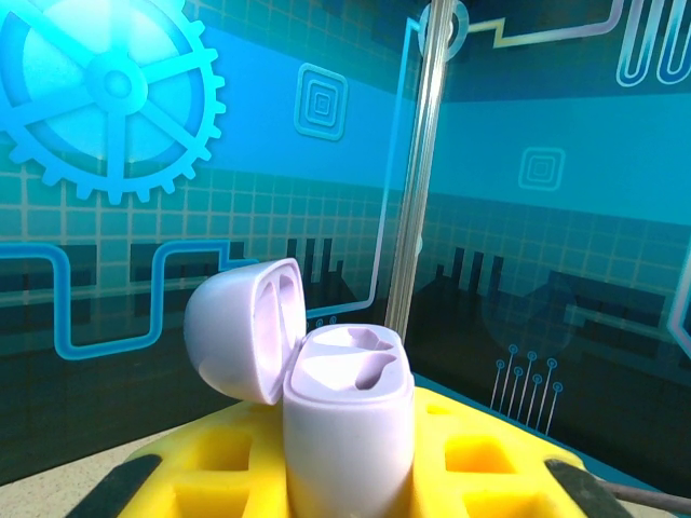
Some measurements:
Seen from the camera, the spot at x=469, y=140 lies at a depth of 33.5 inches.
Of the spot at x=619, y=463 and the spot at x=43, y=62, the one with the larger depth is the spot at x=619, y=463.
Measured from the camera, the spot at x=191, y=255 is 24.4 inches away.
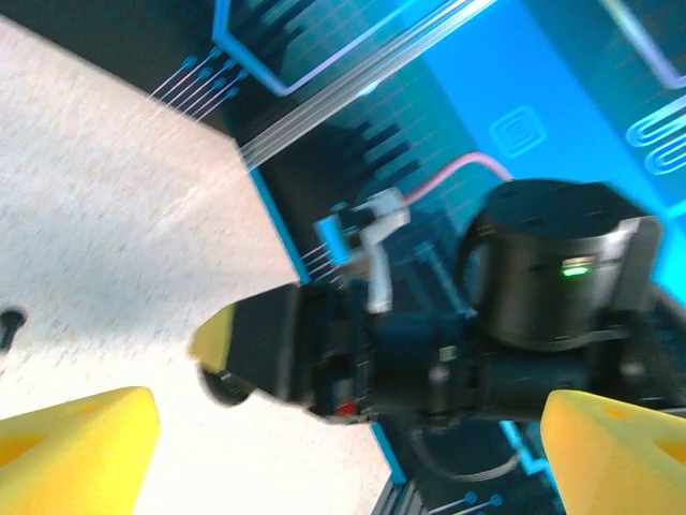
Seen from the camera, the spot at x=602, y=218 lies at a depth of 6.5 inches.
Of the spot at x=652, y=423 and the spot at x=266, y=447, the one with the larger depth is the spot at x=266, y=447.
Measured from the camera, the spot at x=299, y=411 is 22.3 inches away.
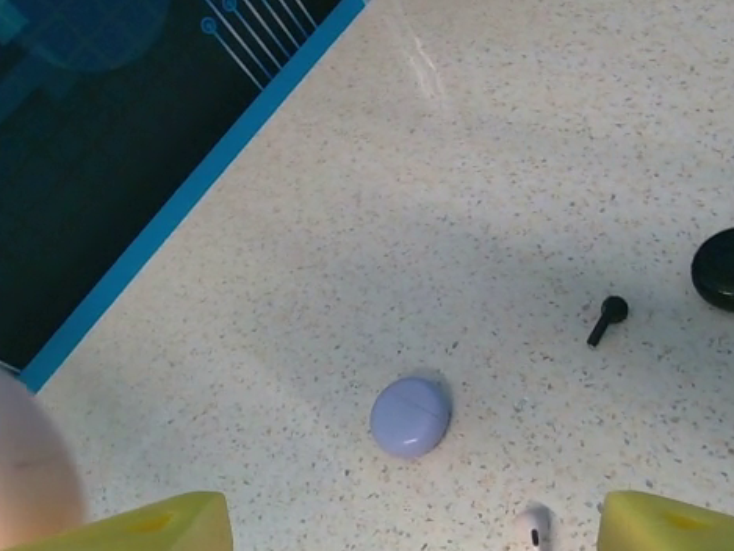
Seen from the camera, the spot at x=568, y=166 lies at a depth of 16.9 inches.
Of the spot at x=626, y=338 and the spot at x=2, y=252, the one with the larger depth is the spot at x=2, y=252.
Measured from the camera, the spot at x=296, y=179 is 23.8 inches away.
